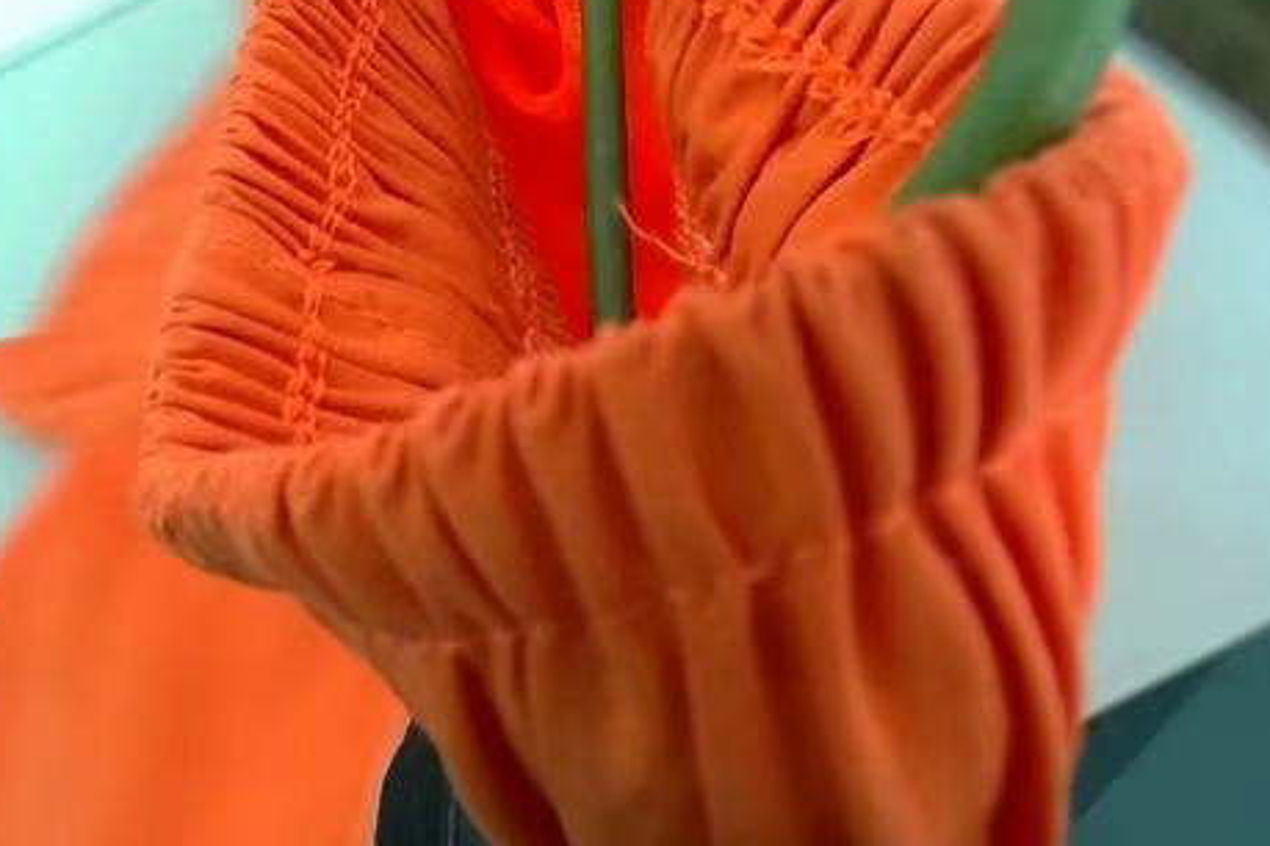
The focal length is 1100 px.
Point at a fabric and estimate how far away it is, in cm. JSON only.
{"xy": [718, 581], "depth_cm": 6.6}
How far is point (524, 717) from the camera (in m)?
0.072
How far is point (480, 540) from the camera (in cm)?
6.8
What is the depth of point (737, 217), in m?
0.098
